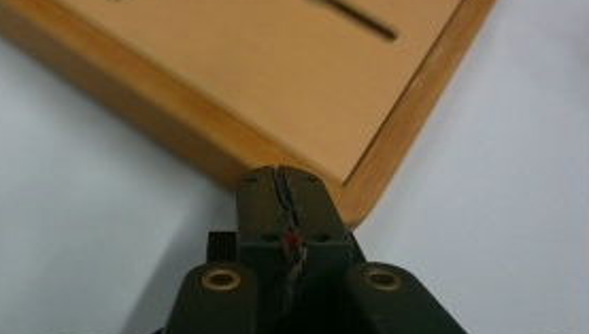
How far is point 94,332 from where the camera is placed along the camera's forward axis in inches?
3.85

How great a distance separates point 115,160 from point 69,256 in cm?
2.8

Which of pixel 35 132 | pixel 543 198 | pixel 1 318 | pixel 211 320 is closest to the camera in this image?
pixel 211 320

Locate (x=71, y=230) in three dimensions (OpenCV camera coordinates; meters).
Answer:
(-0.055, 0.016, 0.107)

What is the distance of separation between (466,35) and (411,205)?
0.072 meters

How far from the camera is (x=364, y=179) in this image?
0.368 ft

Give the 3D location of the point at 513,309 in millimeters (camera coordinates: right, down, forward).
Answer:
(57, 38, 127)

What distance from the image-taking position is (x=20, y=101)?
0.394 feet

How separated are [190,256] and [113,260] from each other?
19mm

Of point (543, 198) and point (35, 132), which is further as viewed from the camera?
point (543, 198)

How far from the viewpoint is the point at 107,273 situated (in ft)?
0.343

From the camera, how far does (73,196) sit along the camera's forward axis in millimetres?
111

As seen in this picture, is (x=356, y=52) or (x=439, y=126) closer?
(x=356, y=52)

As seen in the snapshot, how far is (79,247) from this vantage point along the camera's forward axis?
0.106 m

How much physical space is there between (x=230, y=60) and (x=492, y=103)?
9.3cm

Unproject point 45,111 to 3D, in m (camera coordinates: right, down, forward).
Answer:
(-0.069, -0.015, 0.120)

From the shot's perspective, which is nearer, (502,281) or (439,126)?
(502,281)

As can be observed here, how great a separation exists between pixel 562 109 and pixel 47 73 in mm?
165

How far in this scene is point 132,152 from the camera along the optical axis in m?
0.121

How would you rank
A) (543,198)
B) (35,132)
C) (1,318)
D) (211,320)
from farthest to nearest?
(543,198) > (35,132) > (1,318) > (211,320)

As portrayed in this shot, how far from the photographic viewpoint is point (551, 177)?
0.152 metres

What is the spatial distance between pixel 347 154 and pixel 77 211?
0.068m

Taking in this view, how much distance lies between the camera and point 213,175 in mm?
113
